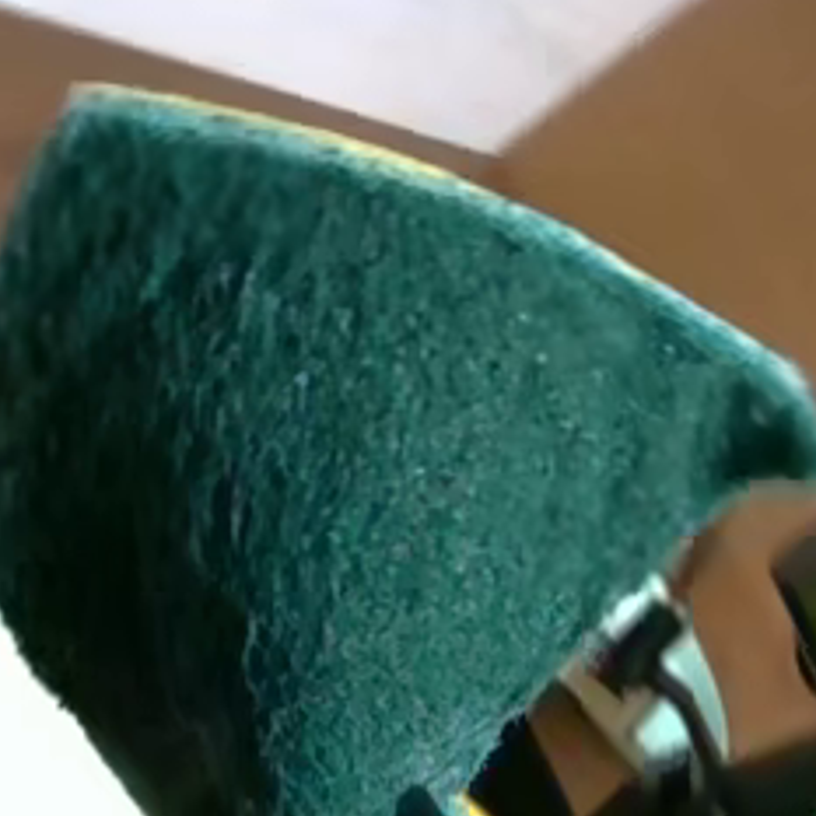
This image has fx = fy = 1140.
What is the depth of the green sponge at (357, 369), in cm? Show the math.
Real span ≈ 5.4 cm
Edges: (23, 648), (540, 217)
Span in the image = √((540 − 23)² + (648 − 217)²) = 673 px
Depth = focal length × real span ÷ span in the image = 1140 × 5.4 ÷ 673 = 9.1 cm
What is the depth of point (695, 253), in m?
0.990
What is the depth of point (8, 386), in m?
0.089
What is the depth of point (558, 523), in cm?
9.2
